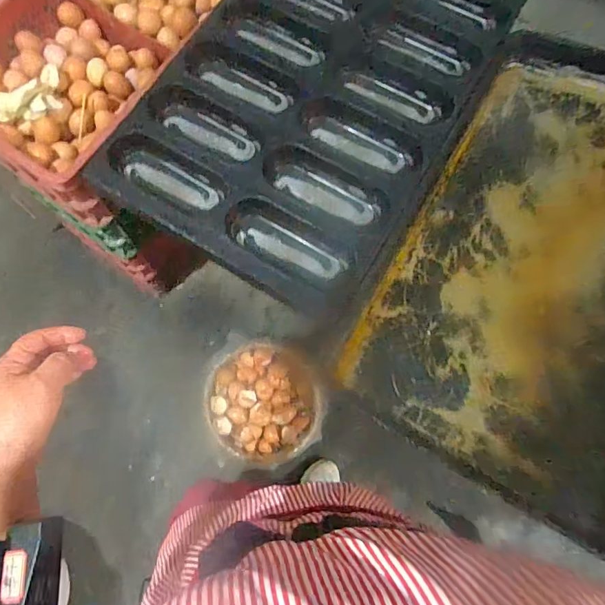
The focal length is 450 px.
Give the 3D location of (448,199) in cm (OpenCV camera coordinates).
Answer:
(20.2, -14.5, 65.7)

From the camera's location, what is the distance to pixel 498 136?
0.69 m

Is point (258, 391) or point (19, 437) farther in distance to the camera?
point (258, 391)

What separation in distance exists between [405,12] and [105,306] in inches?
41.99

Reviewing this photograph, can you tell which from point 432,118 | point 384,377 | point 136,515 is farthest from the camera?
point 136,515

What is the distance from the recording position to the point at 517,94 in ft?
2.29

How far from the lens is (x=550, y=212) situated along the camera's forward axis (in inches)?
25.21

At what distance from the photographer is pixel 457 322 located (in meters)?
0.61

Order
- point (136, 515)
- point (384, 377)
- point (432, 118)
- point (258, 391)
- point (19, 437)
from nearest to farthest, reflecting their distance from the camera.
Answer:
point (19, 437), point (384, 377), point (432, 118), point (258, 391), point (136, 515)

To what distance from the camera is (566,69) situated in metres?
0.69

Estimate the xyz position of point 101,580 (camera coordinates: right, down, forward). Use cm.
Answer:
(-52.8, 72.7, 116.0)

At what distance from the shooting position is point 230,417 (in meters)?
1.02

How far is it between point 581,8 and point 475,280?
0.64 meters

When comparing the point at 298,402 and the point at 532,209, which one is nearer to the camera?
the point at 532,209

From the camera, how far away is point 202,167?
2.079 feet

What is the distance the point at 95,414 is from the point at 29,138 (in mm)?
831

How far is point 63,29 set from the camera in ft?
2.70

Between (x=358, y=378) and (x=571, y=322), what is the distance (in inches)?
10.84

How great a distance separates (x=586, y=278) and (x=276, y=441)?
0.69 metres

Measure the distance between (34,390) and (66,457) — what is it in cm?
110.0

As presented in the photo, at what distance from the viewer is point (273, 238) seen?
0.62 metres

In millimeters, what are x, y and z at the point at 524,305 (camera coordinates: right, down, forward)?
(278, 4, 609)

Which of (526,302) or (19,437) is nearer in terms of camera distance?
(19,437)
